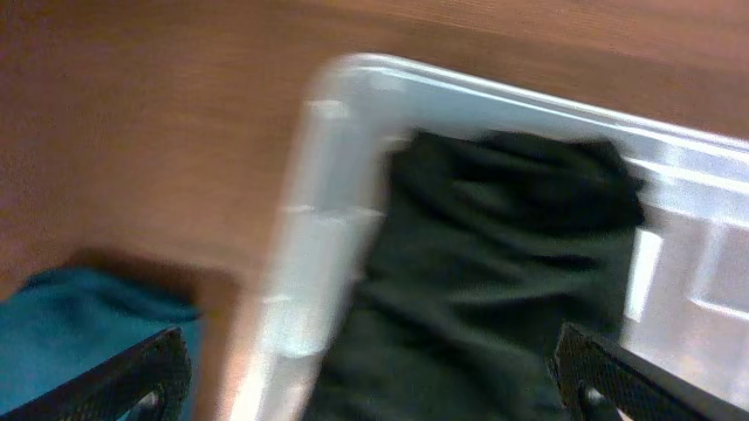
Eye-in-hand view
Quick one: is the black garment seen at column 497, row 263 leftward of the tool tip?

no

How much approach distance remains between the fingertips and the teal garment seen at column 82, row 313?

0.176 m or so.

Left or right of the gripper: the teal garment seen at column 82, row 313?

Pretty sure it's left.

Would the gripper still be short of the black garment seen at column 497, row 263 after advancing 0.32 m in the direction it points?

no

